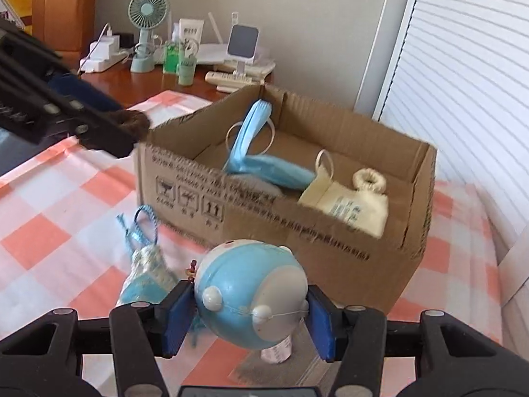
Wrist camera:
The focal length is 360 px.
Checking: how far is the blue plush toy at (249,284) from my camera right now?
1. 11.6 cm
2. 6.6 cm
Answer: 1. 11.6 cm
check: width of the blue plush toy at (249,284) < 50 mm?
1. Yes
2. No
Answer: 1. Yes
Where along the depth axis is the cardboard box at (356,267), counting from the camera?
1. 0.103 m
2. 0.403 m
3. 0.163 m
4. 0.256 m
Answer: 4. 0.256 m
